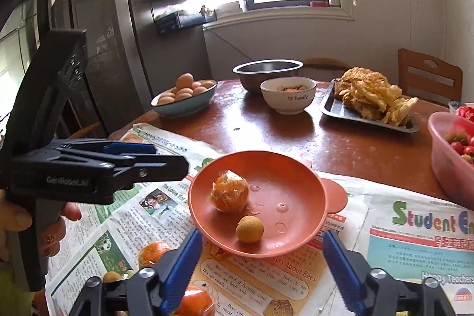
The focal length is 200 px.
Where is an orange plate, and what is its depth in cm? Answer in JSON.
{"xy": [281, 182], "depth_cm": 24.2}
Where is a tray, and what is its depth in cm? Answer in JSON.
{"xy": [331, 106], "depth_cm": 41.0}
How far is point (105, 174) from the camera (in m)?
0.077
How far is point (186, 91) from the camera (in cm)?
45.7
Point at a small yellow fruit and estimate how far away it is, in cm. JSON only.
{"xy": [250, 227], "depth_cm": 17.7}
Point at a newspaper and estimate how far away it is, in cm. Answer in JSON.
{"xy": [412, 235], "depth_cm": 16.8}
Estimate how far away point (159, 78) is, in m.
0.795
